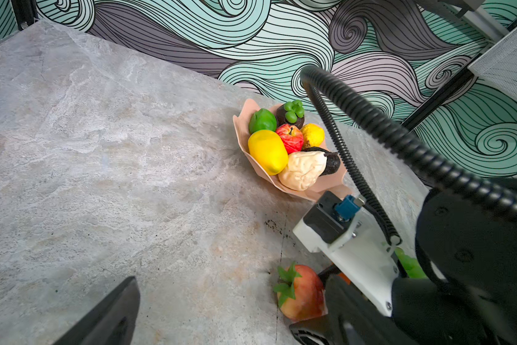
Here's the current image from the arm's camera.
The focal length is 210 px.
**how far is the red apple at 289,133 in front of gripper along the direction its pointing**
roughly 33 cm

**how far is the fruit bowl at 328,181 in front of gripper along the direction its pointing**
roughly 28 cm

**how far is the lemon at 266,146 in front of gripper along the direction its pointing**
roughly 25 cm

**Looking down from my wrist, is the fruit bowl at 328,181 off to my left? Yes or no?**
no

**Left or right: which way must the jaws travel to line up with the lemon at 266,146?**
right

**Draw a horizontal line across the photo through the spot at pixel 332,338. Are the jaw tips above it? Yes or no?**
yes

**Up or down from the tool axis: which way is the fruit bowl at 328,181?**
down

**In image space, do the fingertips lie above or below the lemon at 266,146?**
below

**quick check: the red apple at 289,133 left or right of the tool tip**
right

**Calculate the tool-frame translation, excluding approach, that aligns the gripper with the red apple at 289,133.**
right by 12 cm, then down by 4 cm

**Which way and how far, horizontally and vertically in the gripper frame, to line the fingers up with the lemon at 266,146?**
right by 6 cm, then down by 4 cm

